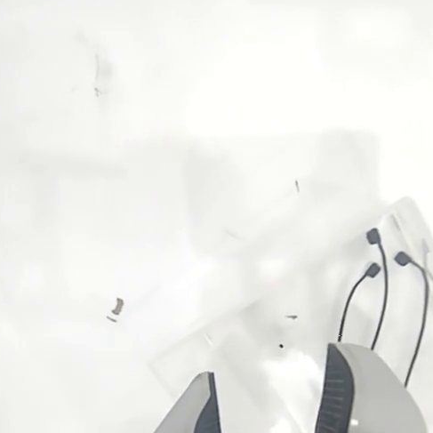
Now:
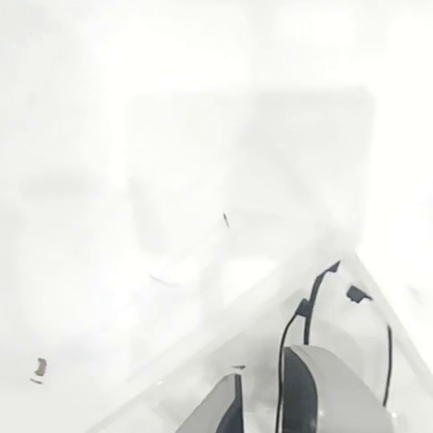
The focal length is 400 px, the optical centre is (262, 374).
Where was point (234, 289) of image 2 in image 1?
[295, 247]
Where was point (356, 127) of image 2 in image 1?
[415, 114]
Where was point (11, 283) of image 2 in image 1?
[103, 229]
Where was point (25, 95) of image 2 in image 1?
[143, 71]
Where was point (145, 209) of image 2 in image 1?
[228, 172]
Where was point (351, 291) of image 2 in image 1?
[399, 255]
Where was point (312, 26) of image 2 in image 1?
[388, 29]
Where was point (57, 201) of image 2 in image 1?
[155, 161]
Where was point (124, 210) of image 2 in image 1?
[211, 172]
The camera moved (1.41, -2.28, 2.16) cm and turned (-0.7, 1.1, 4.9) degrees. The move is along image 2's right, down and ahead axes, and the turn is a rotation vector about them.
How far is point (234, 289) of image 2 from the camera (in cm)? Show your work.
Match in image 1: (295, 247)
Lens distortion: small
Corrected for the turn = (295, 247) rotated by (0.7, -1.1, -4.9) degrees = (276, 240)
Disparity in y = 240 − 289 = -49 px
Pixels from centre = 240 − 374 = -134 px
Depth = (focal length × move down − pixels from centre × move ahead) / disparity = (400 × (-2.28) − (-134) × 2.16) / (-49) = (-912 − (-289.44)) / (-49) = -622.56 / (-49) = 12.7 cm
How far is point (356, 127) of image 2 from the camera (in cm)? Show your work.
Match in image 1: (415, 114)
Lens distortion: small
Corrected for the turn = (415, 114) rotated by (0.7, -1.1, -4.9) degrees = (385, 97)
Disparity in y = 97 − 127 = -30 px
Pixels from centre = 97 − 374 = -277 px
Depth = (focal length × move down − pixels from centre × move ahead) / disparity = (400 × (-2.28) − (-277) × 2.16) / (-30) = (-912 − (-598.32)) / (-30) = -313.68 / (-30) = 10.5 cm
